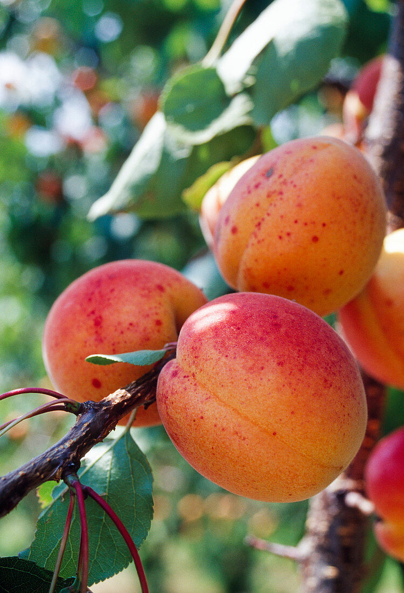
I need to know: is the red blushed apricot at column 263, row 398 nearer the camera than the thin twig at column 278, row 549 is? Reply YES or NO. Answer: YES
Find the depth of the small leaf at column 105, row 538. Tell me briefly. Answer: 16.3 cm.
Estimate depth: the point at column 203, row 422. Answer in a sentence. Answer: It's 15.0 cm away.
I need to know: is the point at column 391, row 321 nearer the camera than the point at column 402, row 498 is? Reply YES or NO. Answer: YES
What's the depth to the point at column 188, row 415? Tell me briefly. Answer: 15.2 cm.
